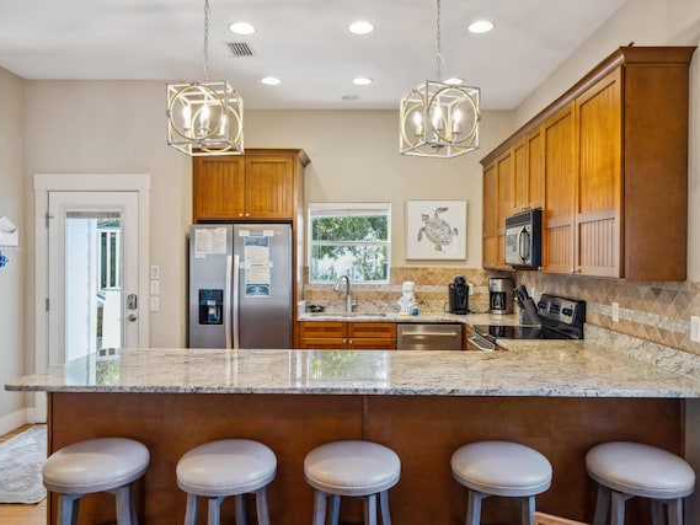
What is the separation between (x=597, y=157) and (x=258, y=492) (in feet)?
7.50

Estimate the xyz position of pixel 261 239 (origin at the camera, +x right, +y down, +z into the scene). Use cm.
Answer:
(-80, -21, 446)

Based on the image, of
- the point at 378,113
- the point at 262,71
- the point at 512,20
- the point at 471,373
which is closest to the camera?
the point at 471,373

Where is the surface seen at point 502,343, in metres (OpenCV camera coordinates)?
(1.00, 0.53, 3.21)

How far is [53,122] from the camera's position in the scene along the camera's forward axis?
4.51m

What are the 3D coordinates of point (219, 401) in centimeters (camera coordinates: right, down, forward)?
(-60, 64, 228)

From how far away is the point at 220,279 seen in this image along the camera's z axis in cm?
442

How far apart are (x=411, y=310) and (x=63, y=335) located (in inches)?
127

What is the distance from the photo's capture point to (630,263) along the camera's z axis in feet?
7.54

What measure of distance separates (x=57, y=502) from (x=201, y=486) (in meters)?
0.88

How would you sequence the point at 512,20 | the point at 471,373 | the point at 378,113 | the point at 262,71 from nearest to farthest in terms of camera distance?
the point at 471,373, the point at 512,20, the point at 262,71, the point at 378,113

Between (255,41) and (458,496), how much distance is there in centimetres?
322

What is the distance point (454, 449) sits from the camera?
2.24 meters

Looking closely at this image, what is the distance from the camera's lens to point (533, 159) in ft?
11.6

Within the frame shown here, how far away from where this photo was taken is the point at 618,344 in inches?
113

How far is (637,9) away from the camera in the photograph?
279 cm

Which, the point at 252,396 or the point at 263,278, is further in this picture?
the point at 263,278

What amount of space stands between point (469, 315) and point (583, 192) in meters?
2.32

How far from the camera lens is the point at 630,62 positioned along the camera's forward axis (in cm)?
230

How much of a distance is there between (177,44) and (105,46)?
566 millimetres

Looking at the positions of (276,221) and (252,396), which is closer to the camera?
(252,396)

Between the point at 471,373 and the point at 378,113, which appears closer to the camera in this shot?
the point at 471,373

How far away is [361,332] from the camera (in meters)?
4.60
